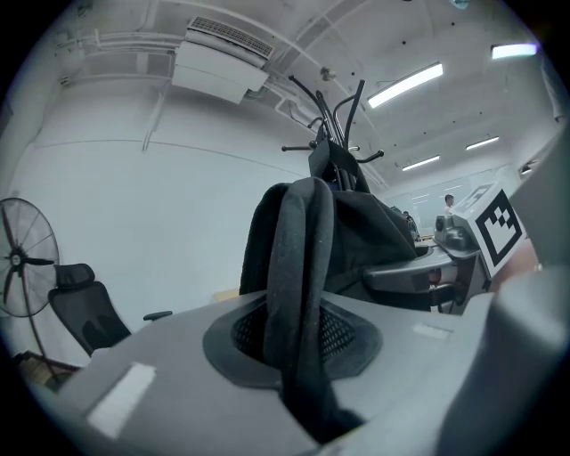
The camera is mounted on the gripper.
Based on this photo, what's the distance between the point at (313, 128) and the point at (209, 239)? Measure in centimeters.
roughly 193.4cm
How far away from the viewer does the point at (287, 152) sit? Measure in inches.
Maybe 72.5in.
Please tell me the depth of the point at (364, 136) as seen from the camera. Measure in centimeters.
Looks like 283.5cm.
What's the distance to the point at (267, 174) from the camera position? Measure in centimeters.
It's 156.5cm away.
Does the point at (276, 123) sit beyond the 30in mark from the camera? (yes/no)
Yes.
